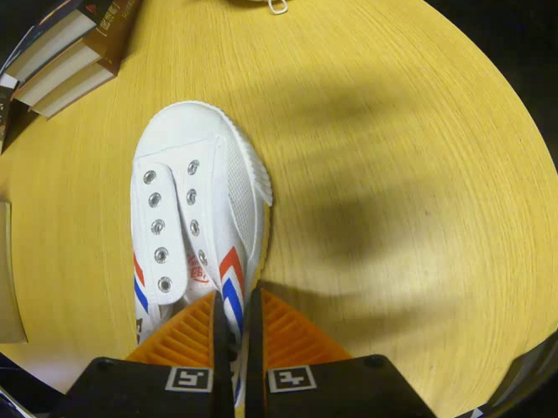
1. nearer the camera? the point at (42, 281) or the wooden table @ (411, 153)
the wooden table @ (411, 153)
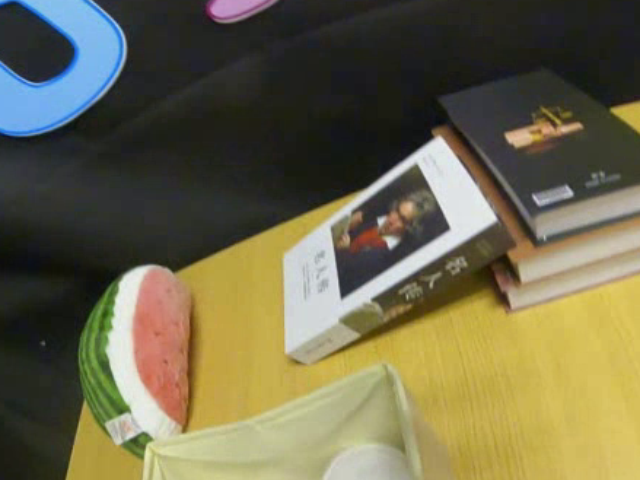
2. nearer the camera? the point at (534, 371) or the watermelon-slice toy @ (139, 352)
the point at (534, 371)
